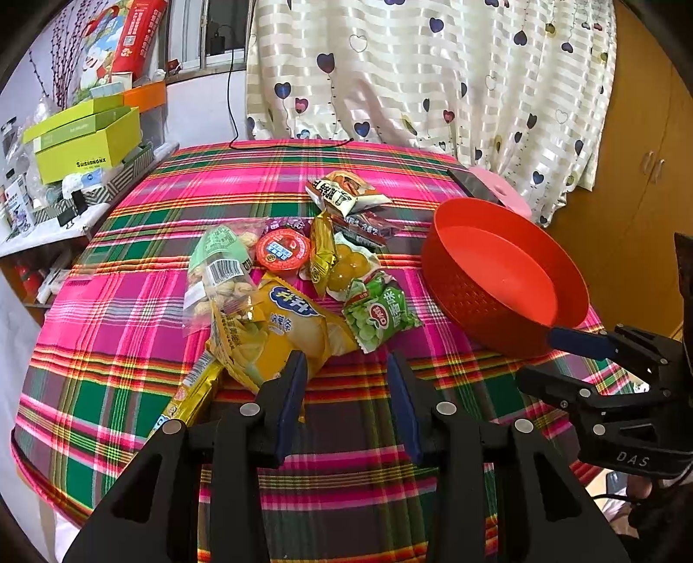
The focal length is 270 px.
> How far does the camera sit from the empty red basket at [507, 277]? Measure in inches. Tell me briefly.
Roughly 11.3 inches from the viewpoint.
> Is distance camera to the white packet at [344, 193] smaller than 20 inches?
Yes.
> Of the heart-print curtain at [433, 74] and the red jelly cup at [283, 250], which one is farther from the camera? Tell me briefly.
The heart-print curtain is further.
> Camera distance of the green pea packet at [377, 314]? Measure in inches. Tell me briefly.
Approximately 7.6 inches.
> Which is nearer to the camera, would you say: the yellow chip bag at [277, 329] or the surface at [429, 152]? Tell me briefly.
Looks like the yellow chip bag at [277, 329].
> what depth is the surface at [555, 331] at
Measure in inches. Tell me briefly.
Roughly 6.1 inches from the viewpoint.
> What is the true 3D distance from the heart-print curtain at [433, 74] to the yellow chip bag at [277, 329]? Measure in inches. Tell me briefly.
Straight line: 31.3 inches.
